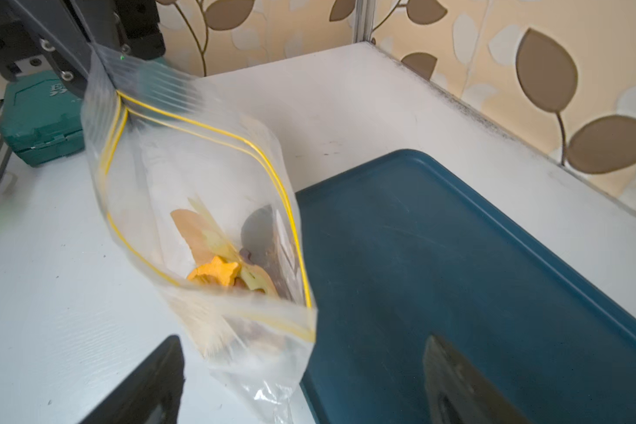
What forward advance puts the fingertips level with the dark blue tray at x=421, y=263, in cm? Number only.
Answer: 17.0
Left/right offset of the dark blue tray with respect to the end effector, in cm? Number only. Use signs: + is right.
Answer: 12.2
